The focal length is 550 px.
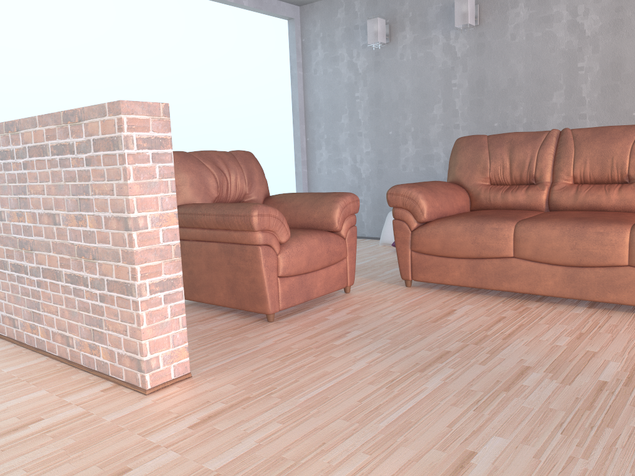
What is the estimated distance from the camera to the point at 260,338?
8.55 ft

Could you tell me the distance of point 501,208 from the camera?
3640mm

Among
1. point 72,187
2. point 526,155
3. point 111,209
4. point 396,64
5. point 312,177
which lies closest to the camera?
point 111,209

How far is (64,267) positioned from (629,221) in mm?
2690

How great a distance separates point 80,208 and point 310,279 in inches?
52.5

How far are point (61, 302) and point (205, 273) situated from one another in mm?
851

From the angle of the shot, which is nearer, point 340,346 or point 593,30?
point 340,346

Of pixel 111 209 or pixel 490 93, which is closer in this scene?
pixel 111 209

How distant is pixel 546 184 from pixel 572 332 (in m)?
1.31

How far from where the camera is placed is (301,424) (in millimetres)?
1738

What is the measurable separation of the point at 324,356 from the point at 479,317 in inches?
36.5

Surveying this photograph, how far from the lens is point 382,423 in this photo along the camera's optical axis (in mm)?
1718

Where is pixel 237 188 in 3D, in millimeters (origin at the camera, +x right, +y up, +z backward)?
(-508, 316, -3480)

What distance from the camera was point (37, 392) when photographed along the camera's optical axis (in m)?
2.08

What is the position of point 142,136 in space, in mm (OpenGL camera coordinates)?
(-618, 359, -1947)

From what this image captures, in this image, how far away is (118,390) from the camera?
2066 mm

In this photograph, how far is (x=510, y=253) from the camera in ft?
9.98

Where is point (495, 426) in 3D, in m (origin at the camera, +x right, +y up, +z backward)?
(0.54, -0.57, -1.67)

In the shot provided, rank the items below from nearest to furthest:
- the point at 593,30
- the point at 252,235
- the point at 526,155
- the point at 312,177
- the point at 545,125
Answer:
the point at 252,235 < the point at 526,155 < the point at 593,30 < the point at 545,125 < the point at 312,177

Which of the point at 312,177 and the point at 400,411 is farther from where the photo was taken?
the point at 312,177

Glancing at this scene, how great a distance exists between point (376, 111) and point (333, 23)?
1.04 meters

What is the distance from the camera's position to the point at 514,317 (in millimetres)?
2764

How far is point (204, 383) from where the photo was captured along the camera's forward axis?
2.09 metres
